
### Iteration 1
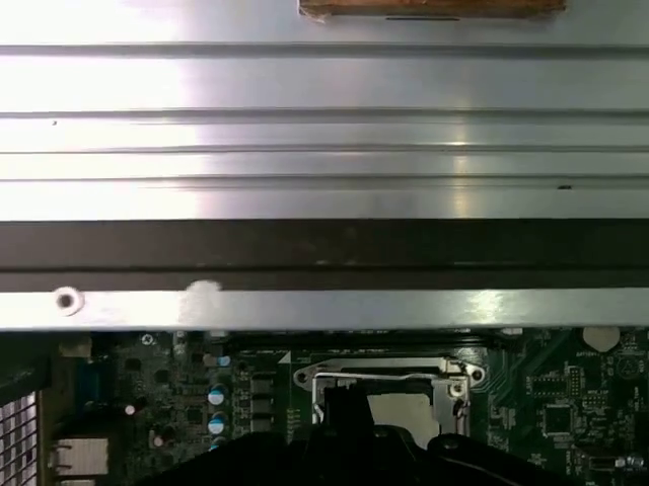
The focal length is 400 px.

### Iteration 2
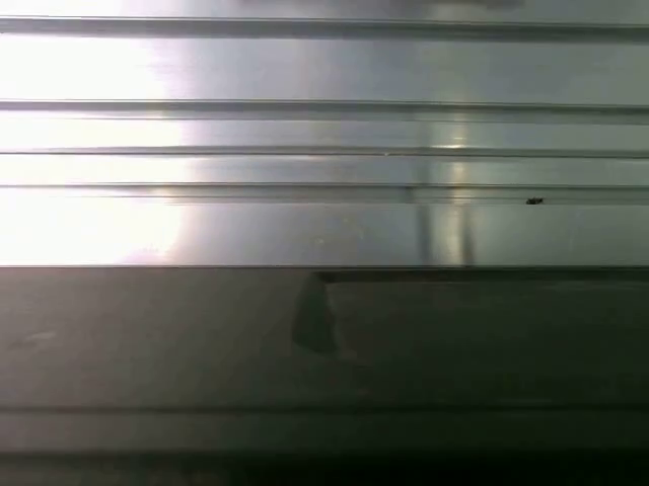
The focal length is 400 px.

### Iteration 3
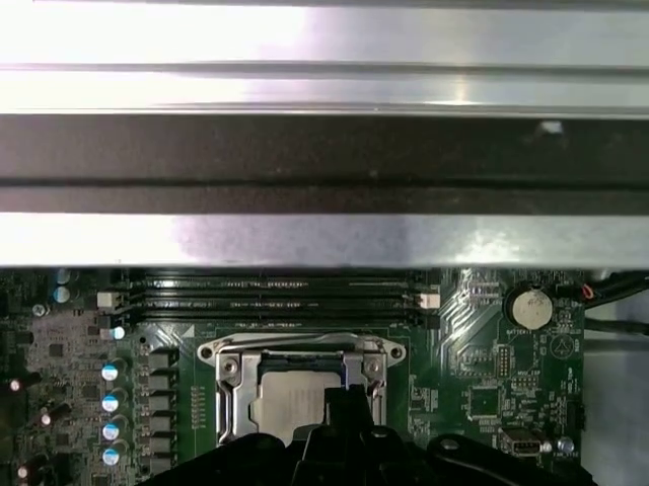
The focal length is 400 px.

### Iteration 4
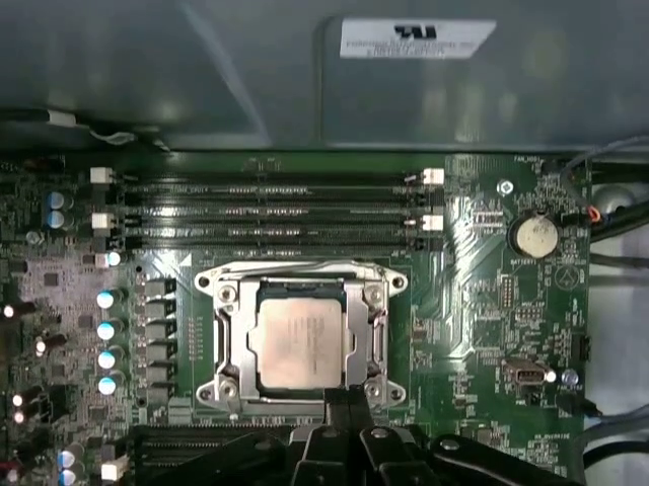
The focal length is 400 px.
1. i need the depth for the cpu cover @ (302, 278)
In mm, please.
193 mm
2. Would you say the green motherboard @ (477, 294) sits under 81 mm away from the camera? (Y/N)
N
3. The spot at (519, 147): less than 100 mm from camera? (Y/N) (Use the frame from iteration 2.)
N
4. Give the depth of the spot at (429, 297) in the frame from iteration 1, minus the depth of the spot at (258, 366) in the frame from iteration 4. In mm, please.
-123 mm
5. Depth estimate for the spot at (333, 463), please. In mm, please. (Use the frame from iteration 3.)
90 mm
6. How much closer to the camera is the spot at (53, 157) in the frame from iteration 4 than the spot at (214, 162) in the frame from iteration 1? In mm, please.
57 mm
